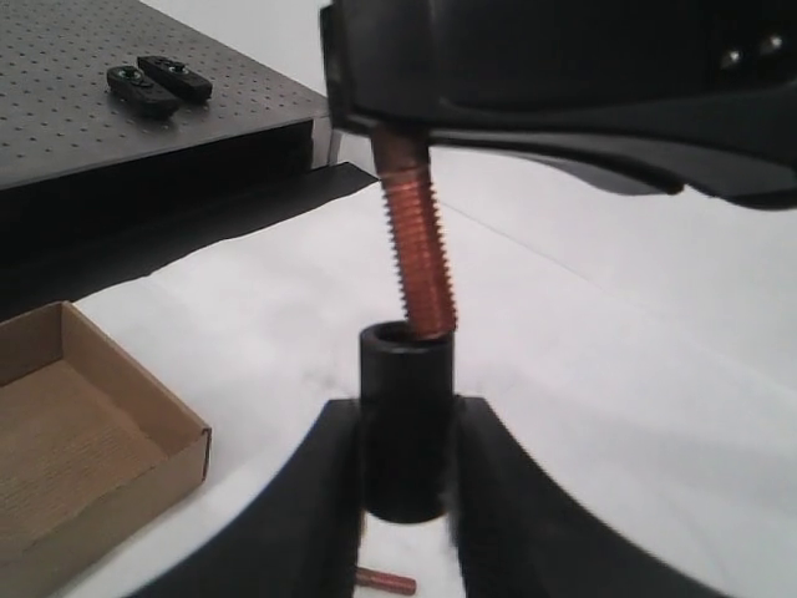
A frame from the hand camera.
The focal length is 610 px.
Question: What length does the copper bolt at column 400, row 150 have? Tell me briefly.
Answer: It's about 0.035 m long.

